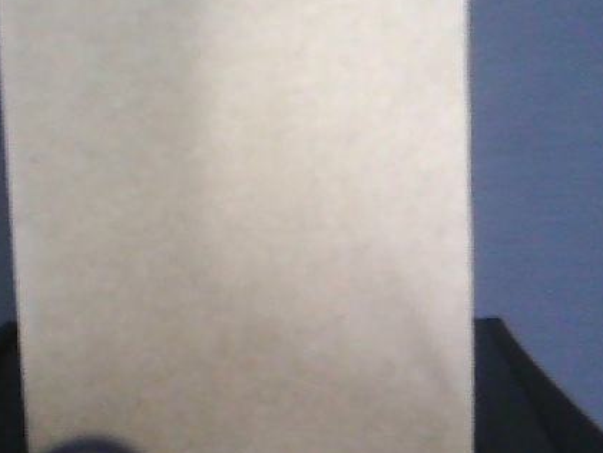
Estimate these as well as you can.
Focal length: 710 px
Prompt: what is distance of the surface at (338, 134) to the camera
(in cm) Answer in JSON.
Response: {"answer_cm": 8.4}

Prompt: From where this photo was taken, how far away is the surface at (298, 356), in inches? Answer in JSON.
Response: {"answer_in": 3.4}

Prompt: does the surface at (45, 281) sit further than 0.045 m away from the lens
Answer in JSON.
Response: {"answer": true}

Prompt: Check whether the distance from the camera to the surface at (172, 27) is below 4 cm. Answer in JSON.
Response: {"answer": false}

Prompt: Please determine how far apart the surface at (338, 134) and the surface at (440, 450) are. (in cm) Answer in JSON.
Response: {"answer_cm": 4.0}

